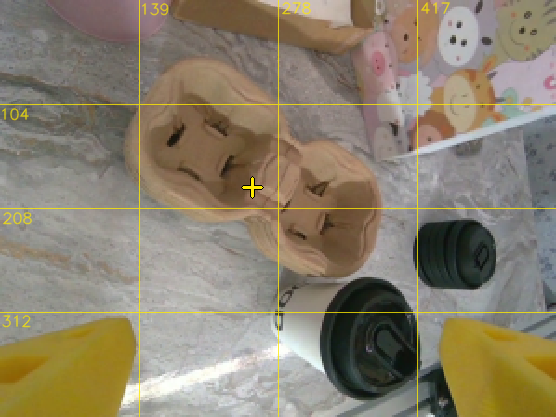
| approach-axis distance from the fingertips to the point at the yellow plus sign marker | 170 mm. |
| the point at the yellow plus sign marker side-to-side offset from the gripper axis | 26 mm left. |
